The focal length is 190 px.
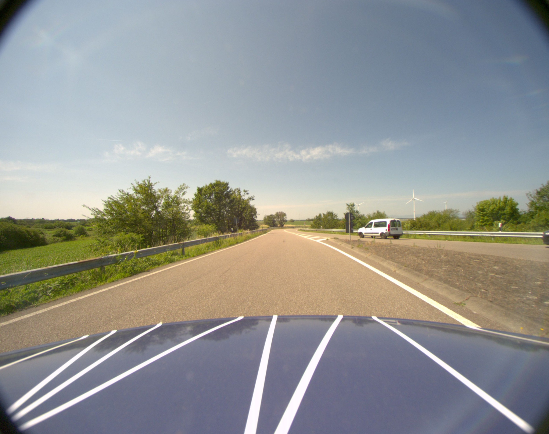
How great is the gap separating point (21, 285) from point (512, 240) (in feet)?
72.4

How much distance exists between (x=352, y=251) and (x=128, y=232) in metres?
14.2

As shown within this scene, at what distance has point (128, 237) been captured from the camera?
37.7ft

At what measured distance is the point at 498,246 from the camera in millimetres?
10416

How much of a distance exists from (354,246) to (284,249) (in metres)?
3.85

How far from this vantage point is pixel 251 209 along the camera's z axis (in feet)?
159

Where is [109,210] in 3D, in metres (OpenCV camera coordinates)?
(-10.69, -0.58, 12.40)

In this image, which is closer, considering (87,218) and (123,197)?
(87,218)

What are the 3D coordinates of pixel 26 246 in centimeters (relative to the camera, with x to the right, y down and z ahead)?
(-6233, 686, 4829)

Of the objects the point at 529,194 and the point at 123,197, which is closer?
the point at 123,197

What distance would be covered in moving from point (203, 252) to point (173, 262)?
1717mm

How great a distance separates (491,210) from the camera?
52.4m

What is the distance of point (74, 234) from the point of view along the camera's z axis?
6628 centimetres

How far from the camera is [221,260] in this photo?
8853mm

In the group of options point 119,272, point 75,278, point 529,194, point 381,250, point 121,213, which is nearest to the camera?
point 75,278

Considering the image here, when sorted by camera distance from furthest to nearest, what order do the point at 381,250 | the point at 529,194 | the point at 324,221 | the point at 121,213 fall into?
the point at 529,194 → the point at 324,221 → the point at 121,213 → the point at 381,250

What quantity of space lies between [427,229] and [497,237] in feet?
27.4

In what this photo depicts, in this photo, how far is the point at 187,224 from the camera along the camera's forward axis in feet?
58.3

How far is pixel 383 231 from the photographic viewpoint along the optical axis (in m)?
16.4

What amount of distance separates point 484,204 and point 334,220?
152 feet

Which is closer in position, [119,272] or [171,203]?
[119,272]

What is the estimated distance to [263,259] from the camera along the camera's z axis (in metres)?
8.32

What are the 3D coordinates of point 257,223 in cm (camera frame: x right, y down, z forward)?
(-497, 118, 5395)
